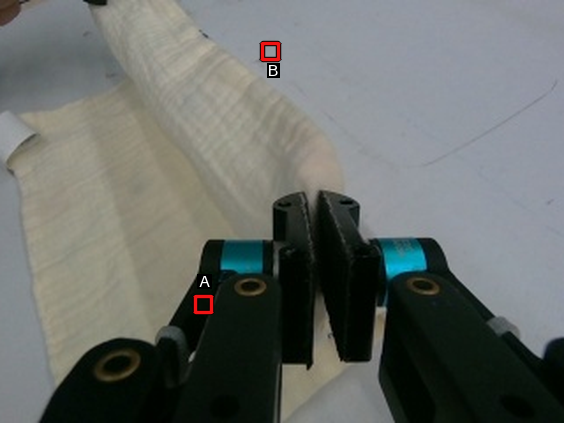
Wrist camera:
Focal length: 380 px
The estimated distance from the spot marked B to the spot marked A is 28.9 centimetres.
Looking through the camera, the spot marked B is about 32.1 centimetres away.
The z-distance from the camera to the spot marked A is 7.5 centimetres.
